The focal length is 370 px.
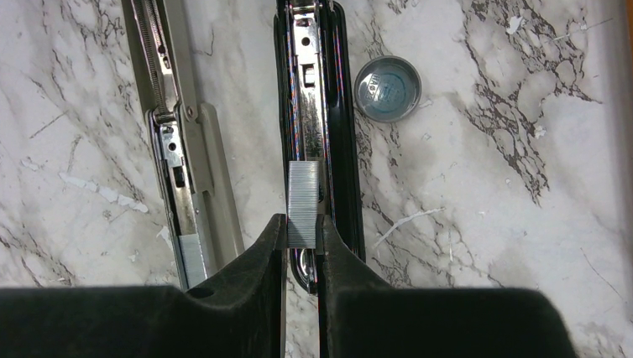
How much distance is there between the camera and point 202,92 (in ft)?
0.672

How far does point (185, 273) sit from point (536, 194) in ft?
0.621

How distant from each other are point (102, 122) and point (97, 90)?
19 mm

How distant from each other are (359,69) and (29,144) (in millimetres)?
206

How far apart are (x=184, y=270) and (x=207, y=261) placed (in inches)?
0.55

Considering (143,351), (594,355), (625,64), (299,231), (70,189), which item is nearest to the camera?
(143,351)

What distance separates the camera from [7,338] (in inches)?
1.23

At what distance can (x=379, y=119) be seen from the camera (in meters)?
0.181

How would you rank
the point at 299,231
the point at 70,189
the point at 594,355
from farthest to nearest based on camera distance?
the point at 70,189 → the point at 594,355 → the point at 299,231

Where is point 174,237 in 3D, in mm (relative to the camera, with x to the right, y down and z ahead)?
(-74, 30, 189)

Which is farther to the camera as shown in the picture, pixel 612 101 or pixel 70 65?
pixel 70 65

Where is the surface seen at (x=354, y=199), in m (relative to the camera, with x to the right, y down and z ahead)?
(0.019, 0.010, 0.184)

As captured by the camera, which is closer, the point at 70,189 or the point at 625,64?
the point at 625,64

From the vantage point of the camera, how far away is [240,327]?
0.047 m

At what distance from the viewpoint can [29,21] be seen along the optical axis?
213mm

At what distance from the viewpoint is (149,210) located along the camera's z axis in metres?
0.219

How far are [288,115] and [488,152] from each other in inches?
4.15

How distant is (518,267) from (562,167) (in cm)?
5.7

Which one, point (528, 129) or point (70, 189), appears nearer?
point (528, 129)

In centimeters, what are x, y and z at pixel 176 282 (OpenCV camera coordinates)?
(-8.6, 6.3, 22.3)

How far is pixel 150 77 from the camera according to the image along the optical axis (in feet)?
0.591

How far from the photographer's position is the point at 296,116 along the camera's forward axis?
0.171 m

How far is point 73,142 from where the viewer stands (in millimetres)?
220
